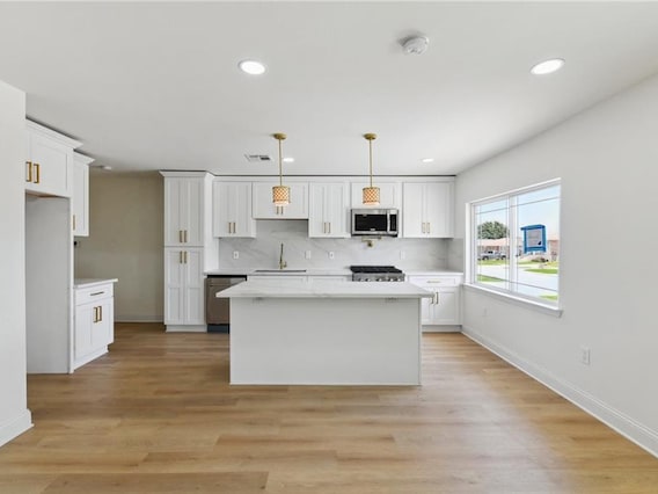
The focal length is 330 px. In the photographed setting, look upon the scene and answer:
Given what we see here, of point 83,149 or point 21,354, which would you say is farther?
point 83,149

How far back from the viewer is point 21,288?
7.16 ft

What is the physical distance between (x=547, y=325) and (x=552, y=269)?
521mm

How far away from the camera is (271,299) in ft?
9.76

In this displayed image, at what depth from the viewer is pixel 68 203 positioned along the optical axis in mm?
3125

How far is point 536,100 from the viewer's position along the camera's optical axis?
2384 mm

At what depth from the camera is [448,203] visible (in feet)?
16.7

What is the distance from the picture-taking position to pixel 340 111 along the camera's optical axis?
102 inches

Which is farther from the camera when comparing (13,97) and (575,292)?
(575,292)

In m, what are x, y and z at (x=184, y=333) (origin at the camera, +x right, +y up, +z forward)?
(-2.05, -1.22, 4.66)

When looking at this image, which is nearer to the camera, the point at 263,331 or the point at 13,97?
the point at 13,97

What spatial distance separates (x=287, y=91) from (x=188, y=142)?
1.64m

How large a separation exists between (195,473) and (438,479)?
132 cm

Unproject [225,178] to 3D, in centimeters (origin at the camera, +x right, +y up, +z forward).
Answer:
(-157, 105, 499)

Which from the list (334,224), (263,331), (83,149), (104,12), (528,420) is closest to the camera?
(104,12)

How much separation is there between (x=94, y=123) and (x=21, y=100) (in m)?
0.63

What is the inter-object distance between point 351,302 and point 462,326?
2575 mm

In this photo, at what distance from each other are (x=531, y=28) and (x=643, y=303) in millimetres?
1791

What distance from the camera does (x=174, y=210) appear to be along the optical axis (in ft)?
15.4

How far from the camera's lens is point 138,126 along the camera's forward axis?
292 cm

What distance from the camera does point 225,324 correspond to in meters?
4.66

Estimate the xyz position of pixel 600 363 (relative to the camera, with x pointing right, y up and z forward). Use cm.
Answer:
(196, -84, 242)

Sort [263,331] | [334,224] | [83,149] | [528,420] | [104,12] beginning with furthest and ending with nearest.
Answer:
[334,224] → [83,149] → [263,331] → [528,420] → [104,12]
